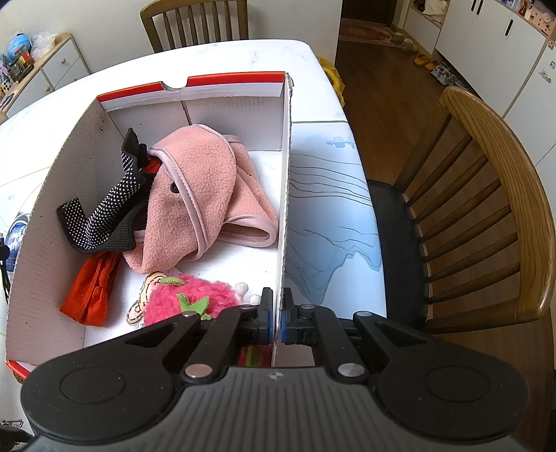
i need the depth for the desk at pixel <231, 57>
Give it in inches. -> 12.4 inches.
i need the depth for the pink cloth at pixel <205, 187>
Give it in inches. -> 6.3 inches.
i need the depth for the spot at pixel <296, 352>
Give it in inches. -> 6.1 inches.
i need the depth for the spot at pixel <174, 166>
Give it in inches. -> 5.9 inches.
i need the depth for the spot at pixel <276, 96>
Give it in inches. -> 6.3 inches.
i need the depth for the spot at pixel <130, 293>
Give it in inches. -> 6.9 inches.
